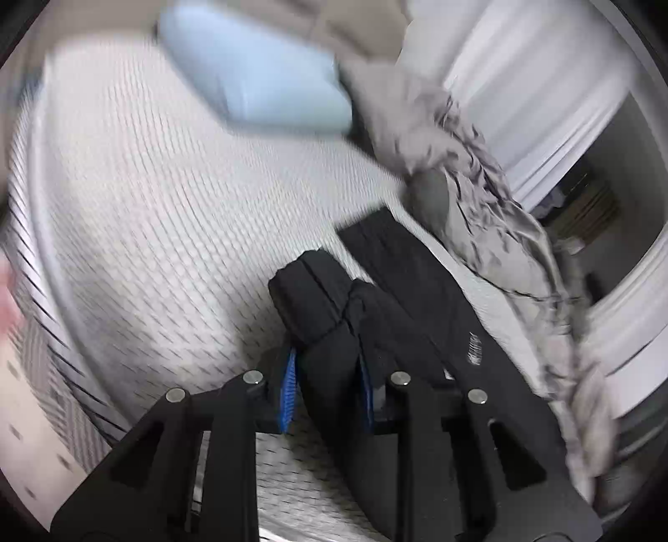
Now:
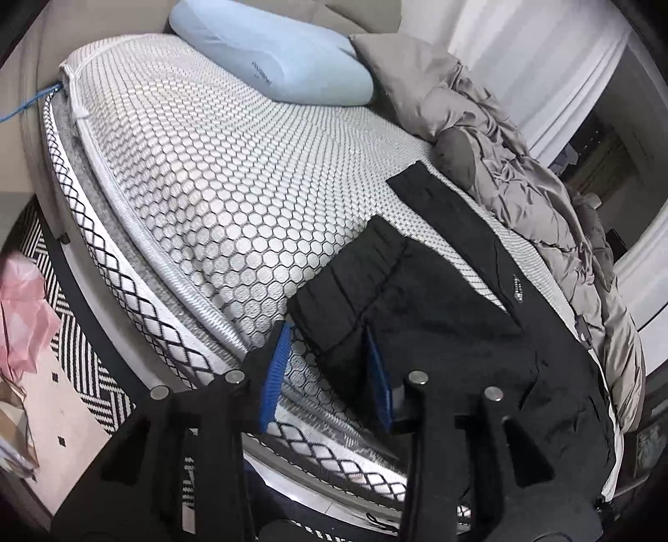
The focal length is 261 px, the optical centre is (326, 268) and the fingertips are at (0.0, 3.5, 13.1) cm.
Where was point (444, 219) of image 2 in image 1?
[394, 275]
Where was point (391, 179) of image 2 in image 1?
[343, 230]
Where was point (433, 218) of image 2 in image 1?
[381, 275]
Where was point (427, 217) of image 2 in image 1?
[373, 274]
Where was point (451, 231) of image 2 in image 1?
[400, 289]
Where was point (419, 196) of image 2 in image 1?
[370, 248]
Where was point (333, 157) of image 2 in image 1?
[280, 198]
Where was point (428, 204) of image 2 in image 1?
[378, 259]
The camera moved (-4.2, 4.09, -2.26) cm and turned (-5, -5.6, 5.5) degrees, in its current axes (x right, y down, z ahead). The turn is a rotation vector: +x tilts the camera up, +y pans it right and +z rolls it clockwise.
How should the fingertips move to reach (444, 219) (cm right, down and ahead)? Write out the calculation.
Same point in image 1: (394, 275)
Lens distortion: too large to triangulate
Depth ≈ 32.1 cm
Right of the camera ≈ 16.0 cm
Down from the camera ≈ -6.6 cm
From the fingertips = (right, down, depth) - fingertips = (16.0, -6.6, 32.1) - (0.0, 3.5, 13.1) = (16.0, -10.1, 19.0) cm
If I closed now, would that point be between the fingertips? no
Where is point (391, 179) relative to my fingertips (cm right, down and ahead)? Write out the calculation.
Same point in image 1: (343, 230)
Lens distortion: too large to triangulate
Depth ≈ 32.7 cm
Right of the camera ≈ 8.8 cm
Down from the camera ≈ -11.9 cm
From the fingertips = (right, down, depth) - fingertips = (8.8, -11.9, 32.7) - (0.0, 3.5, 13.1) = (8.8, -15.4, 19.6) cm
If I closed now, would that point be between the fingertips? no
